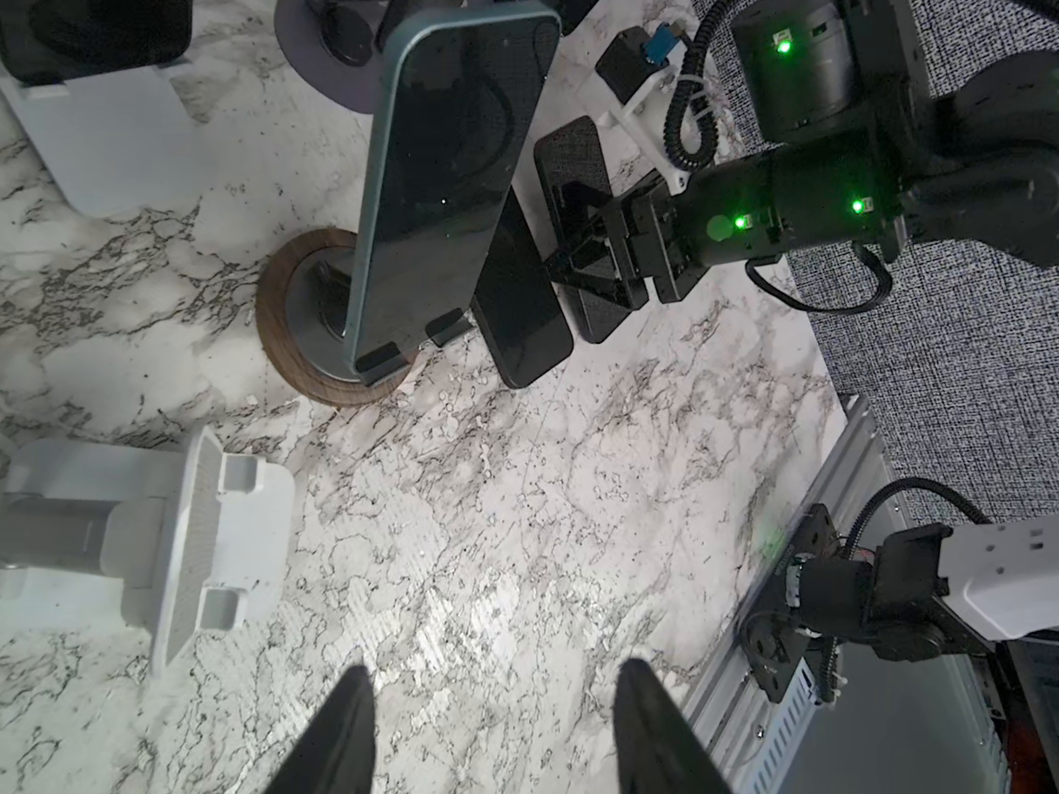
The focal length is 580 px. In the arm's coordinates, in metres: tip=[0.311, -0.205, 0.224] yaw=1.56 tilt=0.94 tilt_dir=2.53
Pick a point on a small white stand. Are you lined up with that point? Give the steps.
Small white stand: at (130, 538)
Where the gripper would land, going straight down: (207, 601)
Gap right in the image ≈ -0.037 m
Gap up in the image ≈ 0.024 m
Image right, in the arm's axes = (cos(yaw), sin(yaw)) = (cos(1.56), sin(1.56)) = (0.011, 1.000)
Image up, in the arm's axes = (-sin(yaw), cos(yaw)) = (-1.000, 0.011)
Move = gap right × image right + gap up × image up = -0.037 × (0.011, 1.000) + 0.024 × (-1.000, 0.011) = (-0.024, -0.037) m
New position = tip + move = (0.311, -0.205) + (-0.024, -0.037) = (0.287, -0.242) m
Distance to move = √((-0.024)² + (-0.037)²) = 0.044 m
Lined up (within 0.02 m)? 0.044 ≥ 0.02, so no
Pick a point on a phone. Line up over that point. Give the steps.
Phone: at (465, 59)
Where the gripper would land, going straight down: (207, 601)
Gap right in the image ≈ 0.021 m
Gap up in the image ≈ 0.151 m
Image right, in the arm's axes = (cos(yaw), sin(yaw)) = (cos(1.56), sin(1.56)) = (0.011, 1.000)
Image up, in the arm's axes = (-sin(yaw), cos(yaw)) = (-1.000, 0.011)
Move = gap right × image right + gap up × image up = 0.021 × (0.011, 1.000) + 0.151 × (-1.000, 0.011) = (-0.151, 0.023) m
New position = tip + move = (0.311, -0.205) + (-0.151, 0.023) = (0.160, -0.182) m
Distance to move = √((-0.151)² + 0.023²) = 0.153 m
Lined up before moving (within 0.02 m)? 0.153 ≥ 0.02, so no
